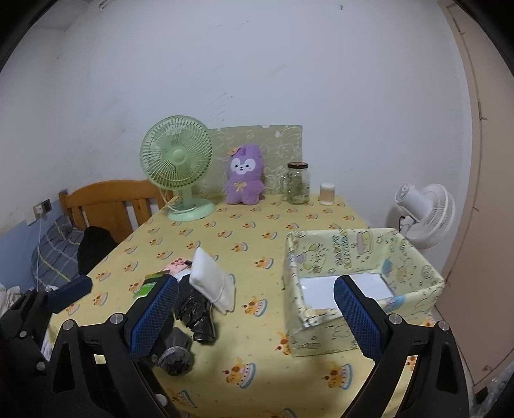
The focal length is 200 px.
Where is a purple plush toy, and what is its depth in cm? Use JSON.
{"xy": [245, 186], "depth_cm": 68.2}
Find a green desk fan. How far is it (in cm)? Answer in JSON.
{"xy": [175, 156], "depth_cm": 48.1}
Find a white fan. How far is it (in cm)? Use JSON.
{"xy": [423, 227], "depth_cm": 56.4}
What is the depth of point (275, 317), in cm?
26.7
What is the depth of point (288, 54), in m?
0.56
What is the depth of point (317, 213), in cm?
60.5
